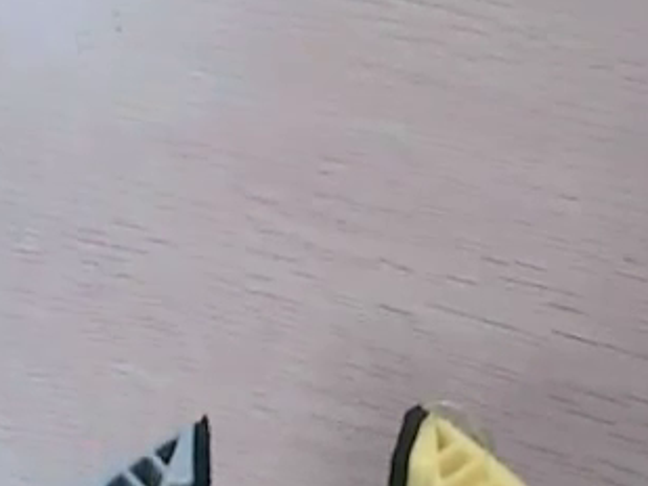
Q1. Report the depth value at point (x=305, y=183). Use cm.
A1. Close to 17.1 centimetres.

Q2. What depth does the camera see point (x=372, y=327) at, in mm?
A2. Roughly 168 millimetres.

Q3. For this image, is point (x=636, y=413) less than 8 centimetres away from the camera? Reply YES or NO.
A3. NO

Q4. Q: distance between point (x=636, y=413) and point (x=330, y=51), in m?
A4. About 0.083 metres apart.

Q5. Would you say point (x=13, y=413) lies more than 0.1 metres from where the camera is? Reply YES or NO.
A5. YES

